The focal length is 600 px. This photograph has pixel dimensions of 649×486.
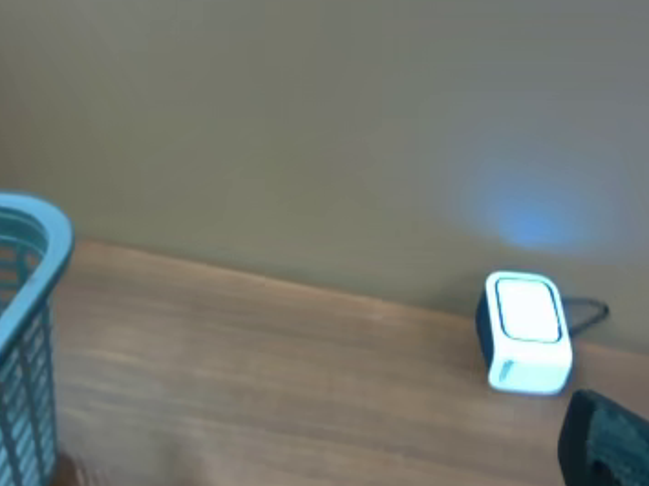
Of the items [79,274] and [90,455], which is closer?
[90,455]

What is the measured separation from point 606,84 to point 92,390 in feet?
2.101

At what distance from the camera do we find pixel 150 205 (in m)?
0.808

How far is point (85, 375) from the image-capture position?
0.667 m

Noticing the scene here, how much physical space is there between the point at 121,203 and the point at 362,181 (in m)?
0.341

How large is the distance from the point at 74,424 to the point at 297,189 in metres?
0.379

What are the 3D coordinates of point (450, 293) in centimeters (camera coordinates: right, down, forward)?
(16.7, 6.7, 82.4)

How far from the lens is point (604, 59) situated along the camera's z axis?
0.612m

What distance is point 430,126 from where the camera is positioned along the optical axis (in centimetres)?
68.5

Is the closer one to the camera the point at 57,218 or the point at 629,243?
the point at 57,218

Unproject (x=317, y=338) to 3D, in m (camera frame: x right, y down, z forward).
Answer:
(-0.012, 0.120, 0.757)

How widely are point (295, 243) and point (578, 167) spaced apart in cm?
35.8

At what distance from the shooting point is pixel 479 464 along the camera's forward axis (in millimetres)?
646

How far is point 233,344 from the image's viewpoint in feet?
2.407

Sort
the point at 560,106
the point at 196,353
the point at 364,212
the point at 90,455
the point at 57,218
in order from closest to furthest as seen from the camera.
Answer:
the point at 57,218 < the point at 90,455 < the point at 560,106 < the point at 196,353 < the point at 364,212

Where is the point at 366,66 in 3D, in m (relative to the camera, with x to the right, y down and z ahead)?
(0.045, -0.194, 0.651)

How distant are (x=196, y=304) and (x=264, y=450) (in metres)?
0.233

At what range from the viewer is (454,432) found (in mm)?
675

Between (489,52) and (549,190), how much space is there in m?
0.187

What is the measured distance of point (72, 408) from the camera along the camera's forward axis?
630 millimetres

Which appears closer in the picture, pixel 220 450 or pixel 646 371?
pixel 220 450

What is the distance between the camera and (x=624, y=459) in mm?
83

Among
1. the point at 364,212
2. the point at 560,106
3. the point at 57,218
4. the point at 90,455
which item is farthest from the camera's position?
the point at 364,212
